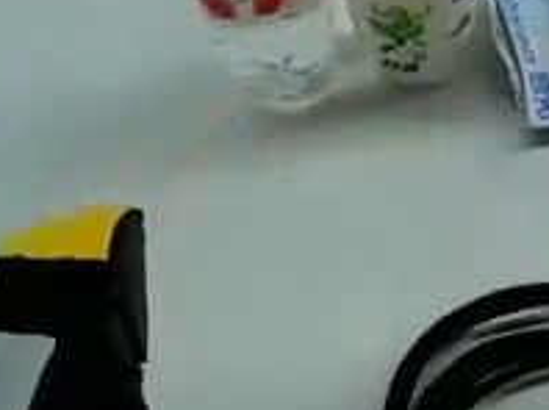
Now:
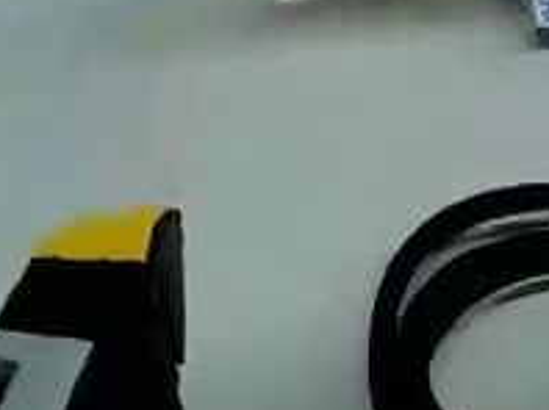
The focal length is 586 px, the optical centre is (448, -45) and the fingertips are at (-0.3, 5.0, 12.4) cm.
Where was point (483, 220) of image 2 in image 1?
[488, 318]
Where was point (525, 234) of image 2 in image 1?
[527, 331]
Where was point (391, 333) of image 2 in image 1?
out of view
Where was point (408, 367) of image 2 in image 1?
out of view
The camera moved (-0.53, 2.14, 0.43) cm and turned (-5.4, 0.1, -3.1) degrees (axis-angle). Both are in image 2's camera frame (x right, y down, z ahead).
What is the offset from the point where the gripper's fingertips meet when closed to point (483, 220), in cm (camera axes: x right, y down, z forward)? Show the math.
In image 1: (488, 318)
Lens distortion: too large to triangulate
Estimated depth ~ 17.8 cm
Right of the camera ~ 1.1 cm
Down from the camera ~ 8.7 cm
Offset = (right, down, depth) - fingertips = (1.1, 8.7, 17.8) - (-0.3, 5.0, 12.4) = (1.4, 3.7, 5.4) cm
If I closed now, would that point be between the fingertips? no
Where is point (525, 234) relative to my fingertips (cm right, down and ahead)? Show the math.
In image 1: (527, 331)
Lens distortion: too large to triangulate
Estimated depth ~ 17.5 cm
Right of the camera ~ 2.5 cm
Down from the camera ~ 9.1 cm
Offset = (right, down, depth) - fingertips = (2.5, 9.1, 17.5) - (-0.3, 5.0, 12.4) = (2.8, 4.1, 5.1) cm
If I closed now, would that point be between the fingertips? no
